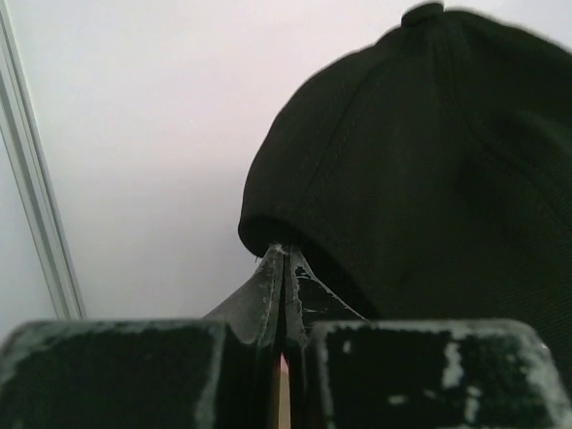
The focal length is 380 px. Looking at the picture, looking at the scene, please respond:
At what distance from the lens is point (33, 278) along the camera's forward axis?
548 millimetres

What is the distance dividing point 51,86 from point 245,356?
1.916ft

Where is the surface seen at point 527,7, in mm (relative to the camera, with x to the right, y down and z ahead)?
(362, -311, 553)

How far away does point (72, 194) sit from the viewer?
0.565 meters

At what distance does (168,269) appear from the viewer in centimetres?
64.1

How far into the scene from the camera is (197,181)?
1.921 ft

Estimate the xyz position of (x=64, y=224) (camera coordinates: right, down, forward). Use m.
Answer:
(-0.342, 0.016, 0.582)

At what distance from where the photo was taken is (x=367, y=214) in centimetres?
13.6

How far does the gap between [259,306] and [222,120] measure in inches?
19.72

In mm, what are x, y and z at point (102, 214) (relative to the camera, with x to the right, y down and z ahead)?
(-284, 1, 584)

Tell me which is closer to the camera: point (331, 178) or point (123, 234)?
point (331, 178)

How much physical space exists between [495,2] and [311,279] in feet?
2.048

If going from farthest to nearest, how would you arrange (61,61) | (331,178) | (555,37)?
(555,37), (61,61), (331,178)

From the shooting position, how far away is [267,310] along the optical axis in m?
0.085

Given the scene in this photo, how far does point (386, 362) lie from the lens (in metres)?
0.032

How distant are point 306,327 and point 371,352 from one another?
0.042 m

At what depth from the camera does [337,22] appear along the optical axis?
52.3 cm

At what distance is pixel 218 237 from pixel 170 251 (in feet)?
0.275

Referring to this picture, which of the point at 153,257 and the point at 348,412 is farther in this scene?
the point at 153,257

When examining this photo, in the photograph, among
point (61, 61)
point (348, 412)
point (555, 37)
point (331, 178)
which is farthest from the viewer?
point (555, 37)

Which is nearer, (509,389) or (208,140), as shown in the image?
(509,389)

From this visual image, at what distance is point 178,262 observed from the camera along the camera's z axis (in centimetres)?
63.9

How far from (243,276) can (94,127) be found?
332 mm
